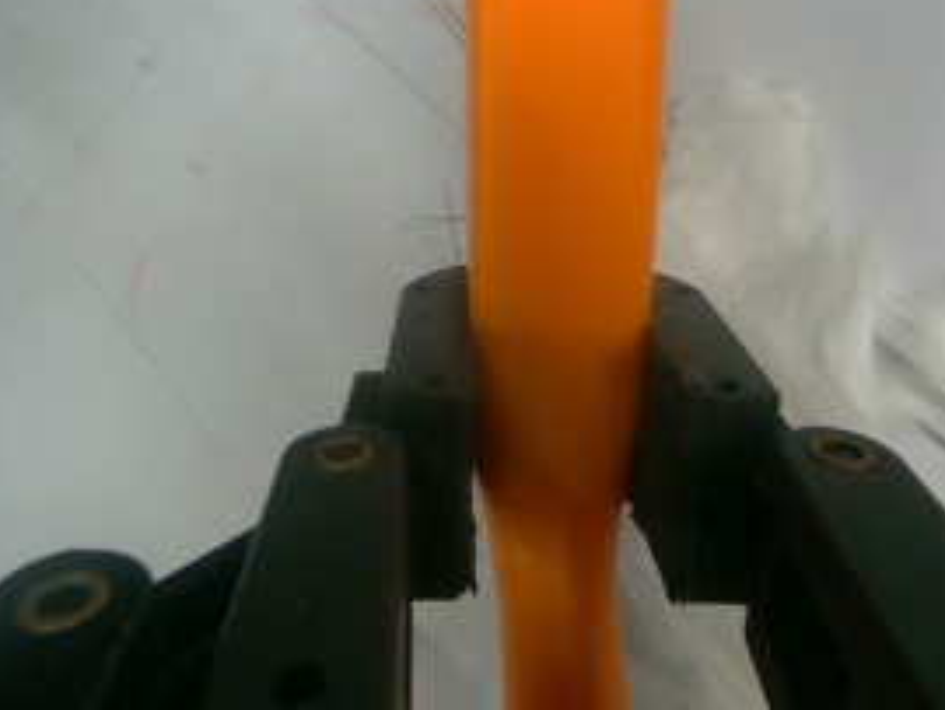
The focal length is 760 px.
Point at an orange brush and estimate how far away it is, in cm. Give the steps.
Location: (561, 134)
Endpoints: (470, 290), (649, 290)
Size in pixels = 649 - 470 = 179 px
Real size ≈ 2.1 cm
Distance from the camera = focal length * real size / size in pixels = 760 * 2.1 / 179 = 8.9 cm
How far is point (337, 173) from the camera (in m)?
0.175
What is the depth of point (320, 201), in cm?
17.6
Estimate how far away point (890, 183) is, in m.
0.139
